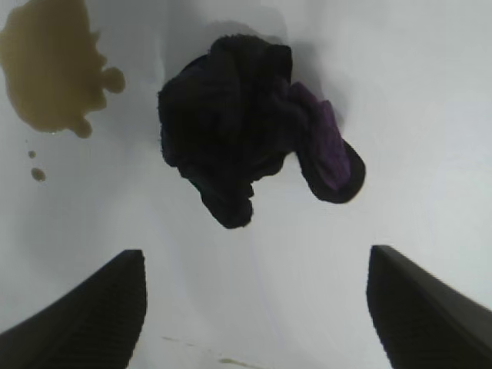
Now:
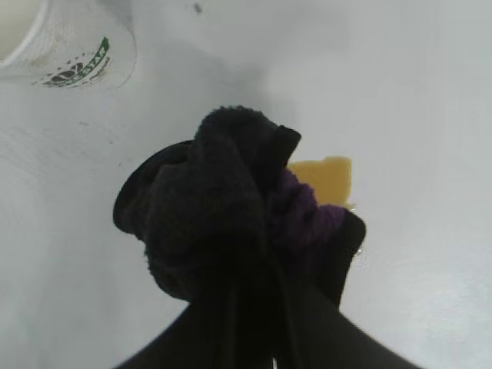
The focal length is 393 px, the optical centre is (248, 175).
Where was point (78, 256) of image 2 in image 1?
out of view
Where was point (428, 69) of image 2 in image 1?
out of view
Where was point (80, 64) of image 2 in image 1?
out of view
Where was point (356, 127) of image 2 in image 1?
out of view
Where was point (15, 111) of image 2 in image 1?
out of view
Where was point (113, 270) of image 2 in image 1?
out of view
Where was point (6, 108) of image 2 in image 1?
out of view
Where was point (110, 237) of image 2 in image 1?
out of view
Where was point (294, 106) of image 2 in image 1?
out of view
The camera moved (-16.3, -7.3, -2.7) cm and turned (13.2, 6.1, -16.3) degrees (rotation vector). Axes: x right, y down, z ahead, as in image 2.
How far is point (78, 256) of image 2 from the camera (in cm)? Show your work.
Match in image 1: out of view, so can't triangulate
Depth by eye ≈ 29.5 cm
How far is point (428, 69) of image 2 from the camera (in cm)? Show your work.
Match in image 1: out of view, so can't triangulate
Depth by eye ≈ 26.2 cm
